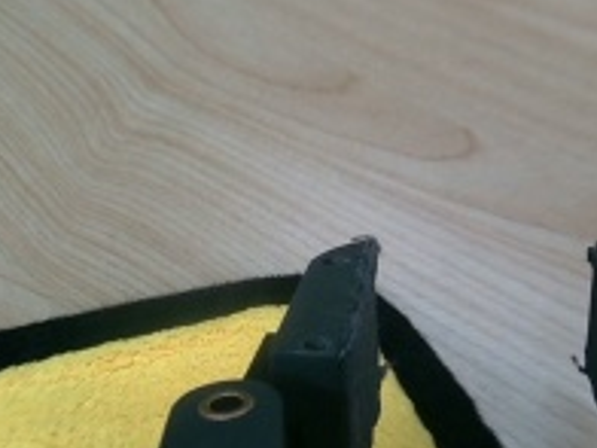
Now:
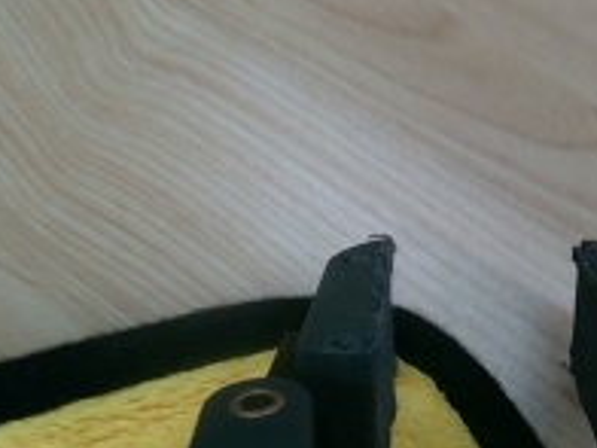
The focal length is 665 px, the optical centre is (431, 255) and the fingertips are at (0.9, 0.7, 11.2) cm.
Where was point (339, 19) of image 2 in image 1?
[272, 87]
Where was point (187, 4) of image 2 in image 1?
[162, 91]
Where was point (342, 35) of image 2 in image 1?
[274, 98]
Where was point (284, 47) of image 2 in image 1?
[232, 112]
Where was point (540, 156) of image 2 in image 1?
[420, 169]
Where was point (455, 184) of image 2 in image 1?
[356, 196]
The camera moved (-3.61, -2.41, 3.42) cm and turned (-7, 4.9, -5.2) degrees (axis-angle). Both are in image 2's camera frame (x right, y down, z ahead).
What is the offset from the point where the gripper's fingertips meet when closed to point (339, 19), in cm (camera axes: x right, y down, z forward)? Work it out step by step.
In image 1: (272, 87)
Lens distortion: small
With the camera's turn undone = (272, 87) rotated by (7, -4.9, 5.2) degrees = (223, -26)
Shift in x = 223 - 339 = -116 px
Pixels from centre = 223 - 431 = -208 px
Depth = (focal length · move right - pixels from centre · move ahead) / shift = (665 · (-3.61) - (-208) · 3.42) / (-116) = (-2400.65 - (-711.36)) / (-116) = -1689.29 / (-116) = 14.6 cm
Right of the camera = (x - centre x) · depth / focal length = (339 - 431) · 14.6 / 665 = -2.0 cm
Down from the camera = (y - centre y) · depth / focal length = (19 - 255) · 14.6 / 665 = -5.2 cm
From the fingertips = (right, down, depth) - fingertips = (-2.0, -5.2, 14.6) - (0.9, 0.7, 11.2) = (-2.9, -5.9, 3.4) cm
Between the fingers? no
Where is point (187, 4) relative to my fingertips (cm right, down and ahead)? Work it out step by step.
In image 1: (162, 91)
Lens distortion: small
With the camera's turn undone = (162, 91) rotated by (7, -4.9, 5.2) degrees = (102, -36)
Shift in x = 102 - 187 = -85 px
Pixels from centre = 102 - 431 = -329 px
Depth = (focal length · move right - pixels from centre · move ahead) / shift = (665 · (-3.61) - (-329) · 3.42) / (-85) = (-2400.65 - (-1125.18)) / (-85) = -1275.47 / (-85) = 15.0 cm
Right of the camera = (x - centre x) · depth / focal length = (187 - 431) · 15.0 / 665 = -5.5 cm
Down from the camera = (y - centre y) · depth / focal length = (4 - 255) · 15.0 / 665 = -5.7 cm
From the fingertips = (right, down, depth) - fingertips = (-5.5, -5.7, 15.0) - (0.9, 0.7, 11.2) = (-6.4, -6.4, 3.8) cm
Between the fingers? no
